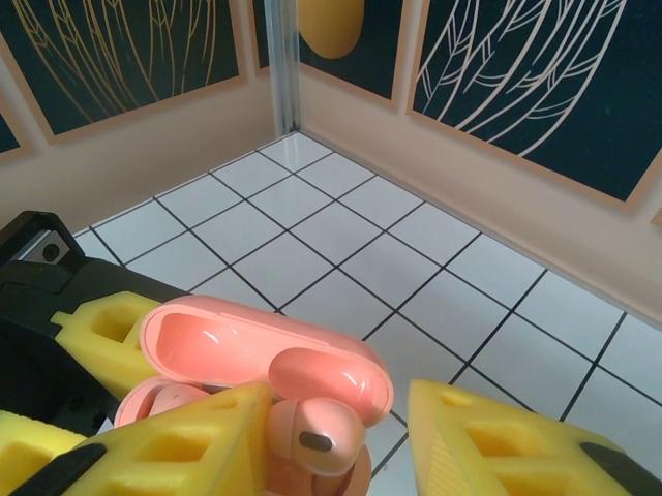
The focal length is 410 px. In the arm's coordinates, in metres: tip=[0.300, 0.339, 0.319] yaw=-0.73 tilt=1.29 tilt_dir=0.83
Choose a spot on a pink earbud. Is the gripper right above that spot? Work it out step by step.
Pink earbud: pixel (311, 428)
Going straight down, the gripper lands at: (339, 402)
Gap right in the image ≈ -0.006 m
Gap up in the image ≈ -0.008 m
Image right, in the arm's axes = (cos(yaw), sin(yaw)) = (cos(-0.73), sin(-0.73)) = (0.745, -0.667)
Image up, in the arm's axes = (-sin(yaw), cos(yaw)) = (0.667, 0.745)
Move = gap right × image right + gap up × image up = -0.006 × (0.745, -0.667) + (-0.008) × (0.667, 0.745) = (-0.010, -0.002) m
New position = tip + move = (0.300, 0.339) + (-0.010, -0.002) = (0.290, 0.337) m
Length of the move = √((-0.010)² + (-0.002)²) = 0.010 m
Lined up (within 0.02 m)? 0.010 < 0.02, so yes
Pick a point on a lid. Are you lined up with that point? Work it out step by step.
Lid: pixel (260, 352)
Going straight down, the gripper lands at: (339, 402)
Gap right in the image ≈ -0.019 m
Gap up in the image ≈ 0.009 m
Image right, in the arm's axes = (cos(yaw), sin(yaw)) = (cos(-0.73), sin(-0.73)) = (0.745, -0.667)
Image up, in the arm's axes = (-sin(yaw), cos(yaw)) = (0.667, 0.745)
Move = gap right × image right + gap up × image up = -0.019 × (0.745, -0.667) + 0.009 × (0.667, 0.745) = (-0.008, 0.019) m
New position = tip + move = (0.300, 0.339) + (-0.008, 0.019) = (0.292, 0.358) m
Length of the move = √((-0.008)² + 0.019²) = 0.021 m
Lined up (within 0.02 m)? 0.021 ≥ 0.02, so no
